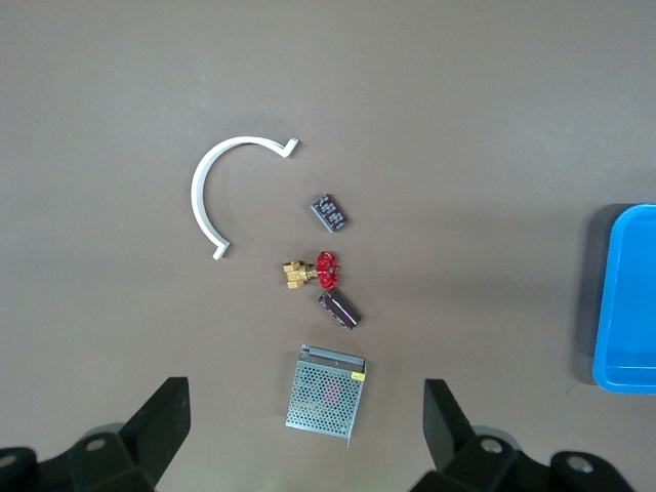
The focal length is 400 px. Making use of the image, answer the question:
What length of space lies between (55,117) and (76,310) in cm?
28.7

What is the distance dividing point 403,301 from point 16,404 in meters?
0.66

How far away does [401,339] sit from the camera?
0.59 metres

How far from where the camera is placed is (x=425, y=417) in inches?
5.84

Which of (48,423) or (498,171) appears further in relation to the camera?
(48,423)

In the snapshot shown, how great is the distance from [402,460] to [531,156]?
1.627ft

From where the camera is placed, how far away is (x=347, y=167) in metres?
0.54

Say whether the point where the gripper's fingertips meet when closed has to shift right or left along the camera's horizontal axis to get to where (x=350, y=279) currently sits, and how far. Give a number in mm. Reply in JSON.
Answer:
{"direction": "right", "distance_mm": 37}

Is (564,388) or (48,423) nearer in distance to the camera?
(564,388)

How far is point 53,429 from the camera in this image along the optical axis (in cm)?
66.2

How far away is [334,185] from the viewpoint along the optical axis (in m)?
0.55

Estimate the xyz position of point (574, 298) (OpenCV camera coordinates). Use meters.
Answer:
(0.345, 0.069, 0.559)

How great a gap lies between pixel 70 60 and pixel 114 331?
0.40m

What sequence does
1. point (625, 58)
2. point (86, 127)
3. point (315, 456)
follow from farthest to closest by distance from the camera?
point (315, 456) → point (86, 127) → point (625, 58)

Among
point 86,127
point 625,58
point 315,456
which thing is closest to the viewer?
point 625,58

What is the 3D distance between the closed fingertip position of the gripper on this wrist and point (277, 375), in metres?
0.47

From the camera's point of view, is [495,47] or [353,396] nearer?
[495,47]

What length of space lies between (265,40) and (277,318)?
38.5 centimetres

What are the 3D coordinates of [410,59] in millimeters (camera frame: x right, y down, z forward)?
(102, -246, 511)

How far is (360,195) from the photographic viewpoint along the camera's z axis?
1.805 feet

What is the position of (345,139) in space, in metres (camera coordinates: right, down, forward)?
(0.020, -0.149, 0.537)

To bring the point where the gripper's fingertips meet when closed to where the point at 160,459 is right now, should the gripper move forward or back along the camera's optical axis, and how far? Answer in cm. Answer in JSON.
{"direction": "back", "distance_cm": 3.7}

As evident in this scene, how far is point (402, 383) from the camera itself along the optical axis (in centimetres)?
60.3

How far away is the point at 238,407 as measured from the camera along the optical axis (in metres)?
0.63

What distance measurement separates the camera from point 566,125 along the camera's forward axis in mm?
514

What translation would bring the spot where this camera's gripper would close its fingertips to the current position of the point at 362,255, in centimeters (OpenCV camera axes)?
(5.5, -5.5, 40.3)

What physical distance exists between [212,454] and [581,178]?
0.70 m
